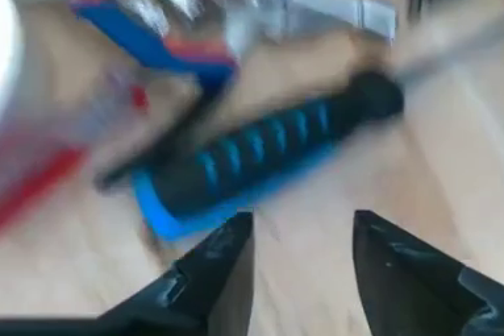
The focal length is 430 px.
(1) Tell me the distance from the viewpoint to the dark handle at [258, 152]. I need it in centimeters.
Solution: The distance from the camera to the dark handle at [258, 152] is 16.7 cm.
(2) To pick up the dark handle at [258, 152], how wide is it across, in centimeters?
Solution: For the dark handle at [258, 152], the width is 2.5 cm.
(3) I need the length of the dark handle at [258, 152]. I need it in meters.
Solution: Judging from the image, the dark handle at [258, 152] is about 0.112 m long.
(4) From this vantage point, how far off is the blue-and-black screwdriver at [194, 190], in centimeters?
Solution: The range from the camera to the blue-and-black screwdriver at [194, 190] is 16.1 cm.
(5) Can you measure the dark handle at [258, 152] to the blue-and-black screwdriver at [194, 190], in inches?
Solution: The Euclidean distance from the dark handle at [258, 152] to the blue-and-black screwdriver at [194, 190] measures 1.1 in.
